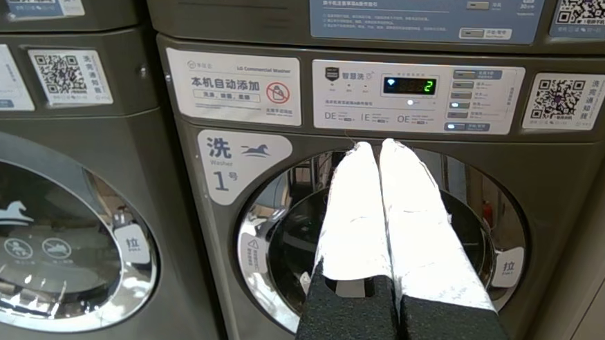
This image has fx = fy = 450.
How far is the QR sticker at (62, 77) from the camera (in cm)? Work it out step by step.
Actual size ≈ 9.6 cm
Endpoints: (39, 78), (104, 76)
Apparent size = √((104 - 39)² + (78 - 76)²) = 65 px
Distance from the camera = focal length · actual size / apparent size = 450 · 9.6 / 65 = 66.5 cm
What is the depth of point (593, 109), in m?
0.63
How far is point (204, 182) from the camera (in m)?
0.76
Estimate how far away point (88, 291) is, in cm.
97.2
